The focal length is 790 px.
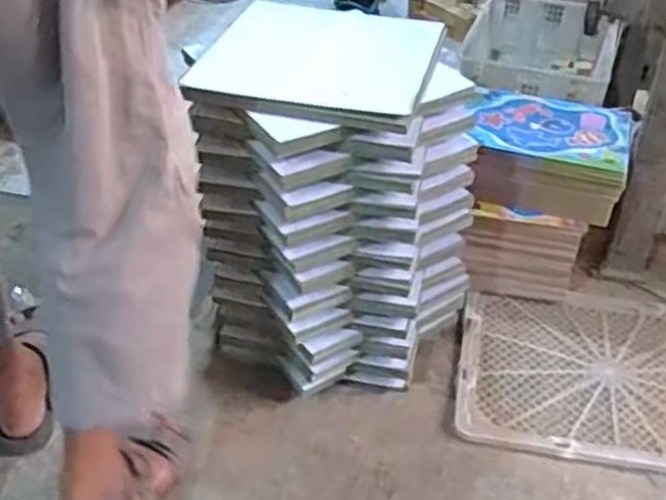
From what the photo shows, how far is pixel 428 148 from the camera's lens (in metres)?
1.04

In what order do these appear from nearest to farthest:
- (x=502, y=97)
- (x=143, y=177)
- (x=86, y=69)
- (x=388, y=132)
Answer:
(x=86, y=69) < (x=143, y=177) < (x=388, y=132) < (x=502, y=97)

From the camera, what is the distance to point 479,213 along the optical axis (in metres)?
1.35

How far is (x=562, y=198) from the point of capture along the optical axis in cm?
129.7

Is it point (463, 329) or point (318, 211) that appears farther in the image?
point (463, 329)

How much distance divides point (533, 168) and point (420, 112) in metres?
0.37

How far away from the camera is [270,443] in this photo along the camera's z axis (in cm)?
119.0

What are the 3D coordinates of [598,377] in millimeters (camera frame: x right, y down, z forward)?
(428, 203, 1279)

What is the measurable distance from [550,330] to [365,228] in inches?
18.94

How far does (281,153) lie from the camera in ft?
3.14

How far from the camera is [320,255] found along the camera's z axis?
1069 mm

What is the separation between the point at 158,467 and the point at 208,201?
0.36m

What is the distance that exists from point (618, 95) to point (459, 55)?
38.1 cm

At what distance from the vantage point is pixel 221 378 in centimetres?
126.9

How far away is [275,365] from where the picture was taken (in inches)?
49.64

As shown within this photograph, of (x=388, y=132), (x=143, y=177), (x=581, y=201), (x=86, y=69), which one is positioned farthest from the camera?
(x=581, y=201)

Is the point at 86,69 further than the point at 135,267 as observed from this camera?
No

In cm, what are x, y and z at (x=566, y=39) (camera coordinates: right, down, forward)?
(65.3, -58.8, 214.2)

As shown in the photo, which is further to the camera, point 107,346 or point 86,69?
point 107,346

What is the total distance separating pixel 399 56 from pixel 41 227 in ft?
1.74

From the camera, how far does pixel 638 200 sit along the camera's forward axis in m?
1.36

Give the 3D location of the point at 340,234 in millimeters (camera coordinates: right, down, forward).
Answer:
(11, -22, 1061)

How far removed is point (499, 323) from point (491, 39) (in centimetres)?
109.8
